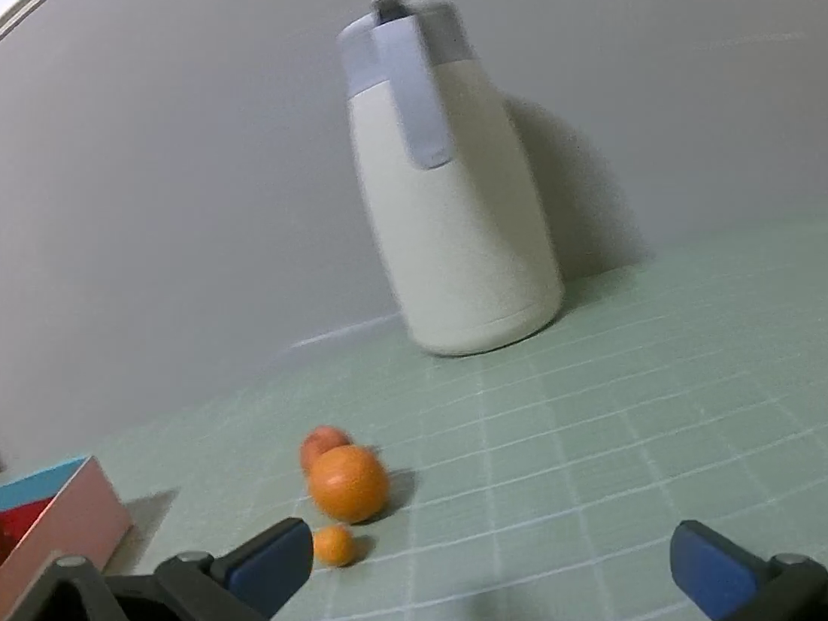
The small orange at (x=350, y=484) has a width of 37 mm.
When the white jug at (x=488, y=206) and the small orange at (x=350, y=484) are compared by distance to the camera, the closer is the small orange.
